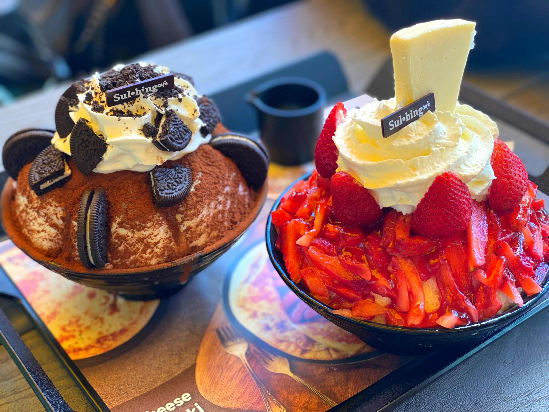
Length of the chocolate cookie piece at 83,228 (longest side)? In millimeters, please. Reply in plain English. It comes to about 42 millimeters.
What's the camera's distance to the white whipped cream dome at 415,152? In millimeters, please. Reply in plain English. I'd say 388 millimeters.
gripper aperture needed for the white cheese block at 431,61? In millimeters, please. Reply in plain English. Best guess: 41 millimeters.
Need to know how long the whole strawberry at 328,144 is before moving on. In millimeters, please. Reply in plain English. Around 42 millimeters long.
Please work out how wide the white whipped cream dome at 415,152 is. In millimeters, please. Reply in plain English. Probably around 79 millimeters.
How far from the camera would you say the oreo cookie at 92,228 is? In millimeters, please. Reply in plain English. Close to 407 millimeters.
